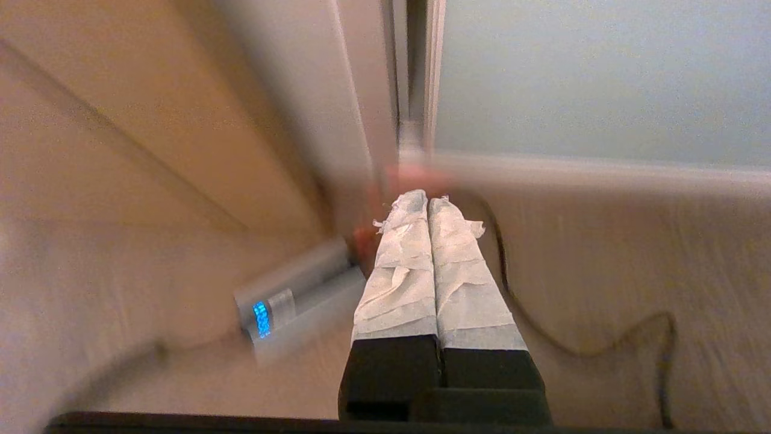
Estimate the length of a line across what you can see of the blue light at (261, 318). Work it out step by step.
Real size: about 5.7 cm
Edges: (258, 302), (266, 336)
Size in the image = sqrt((266 - 258)^2 + (336 - 302)^2) = 35 px
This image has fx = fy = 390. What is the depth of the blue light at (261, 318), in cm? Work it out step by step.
Depth = focal length * real size / size in the image = 390 * 5.7 / 35 = 63.5 cm
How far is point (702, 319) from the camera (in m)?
0.663
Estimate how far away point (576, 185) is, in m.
0.738
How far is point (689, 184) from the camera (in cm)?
73.0
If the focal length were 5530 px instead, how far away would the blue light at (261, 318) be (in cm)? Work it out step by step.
Depth = focal length * real size / size in the image = 5530 * 5.7 / 35 = 900.6 cm
